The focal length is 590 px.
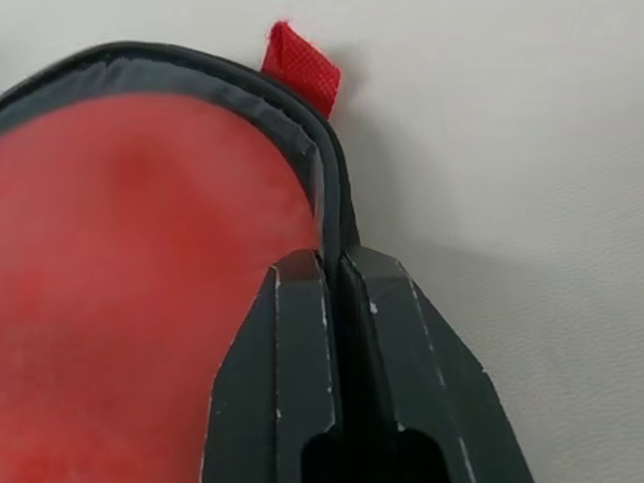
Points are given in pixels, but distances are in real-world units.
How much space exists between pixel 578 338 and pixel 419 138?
54 millimetres

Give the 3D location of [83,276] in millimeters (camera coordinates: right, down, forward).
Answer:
(-53, 8, 126)

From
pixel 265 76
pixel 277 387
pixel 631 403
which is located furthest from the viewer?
pixel 265 76

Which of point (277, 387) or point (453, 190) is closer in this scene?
point (277, 387)

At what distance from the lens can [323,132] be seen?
0.117 metres

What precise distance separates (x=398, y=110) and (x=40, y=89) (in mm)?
104

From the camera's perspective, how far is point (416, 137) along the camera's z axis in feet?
0.448

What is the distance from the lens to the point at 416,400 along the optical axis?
64 mm

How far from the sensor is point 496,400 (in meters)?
0.066

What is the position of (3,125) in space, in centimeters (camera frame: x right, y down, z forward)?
(-9.4, -3.4, 16.1)

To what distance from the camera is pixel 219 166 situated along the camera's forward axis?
0.127 meters

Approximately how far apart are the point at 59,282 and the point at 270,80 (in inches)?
2.62

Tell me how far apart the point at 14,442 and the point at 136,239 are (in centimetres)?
4.8

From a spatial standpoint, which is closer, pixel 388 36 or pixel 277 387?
pixel 277 387

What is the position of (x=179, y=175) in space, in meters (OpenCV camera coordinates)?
(-0.032, -0.015, 0.129)

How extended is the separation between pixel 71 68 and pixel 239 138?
68mm

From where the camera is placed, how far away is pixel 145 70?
0.150m

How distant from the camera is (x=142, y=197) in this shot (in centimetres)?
13.0

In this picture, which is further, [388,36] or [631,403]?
[388,36]

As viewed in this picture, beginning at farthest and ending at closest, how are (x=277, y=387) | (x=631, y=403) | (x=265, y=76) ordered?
(x=265, y=76) > (x=631, y=403) > (x=277, y=387)

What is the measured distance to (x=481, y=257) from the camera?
11.9 centimetres

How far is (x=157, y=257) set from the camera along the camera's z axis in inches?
4.76

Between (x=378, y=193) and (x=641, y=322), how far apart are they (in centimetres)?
5.5
